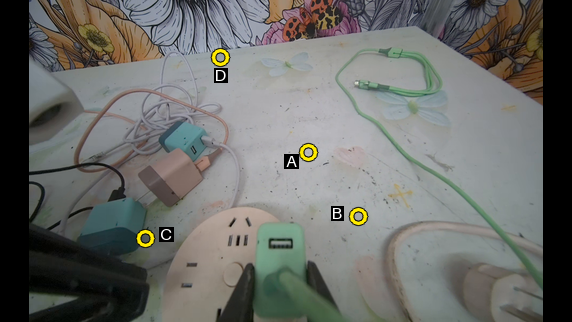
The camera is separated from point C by 182 mm.
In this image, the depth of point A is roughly 231 mm.
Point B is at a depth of 179 mm.
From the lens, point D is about 423 mm away.
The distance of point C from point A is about 198 mm.
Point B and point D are 440 mm apart.
